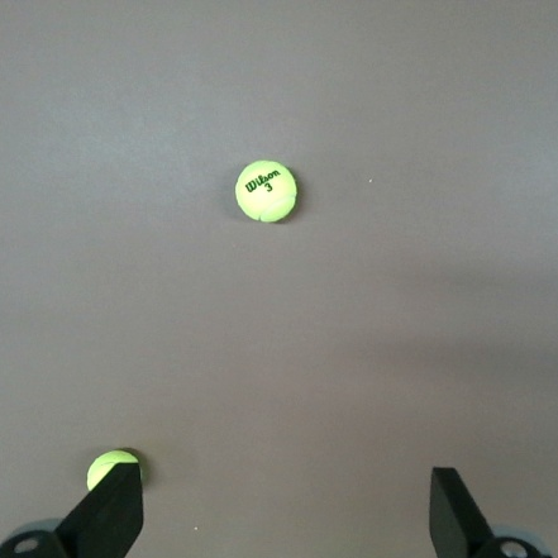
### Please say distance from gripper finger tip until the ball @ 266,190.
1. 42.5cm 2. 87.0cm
1

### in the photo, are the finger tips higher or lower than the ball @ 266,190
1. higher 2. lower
2

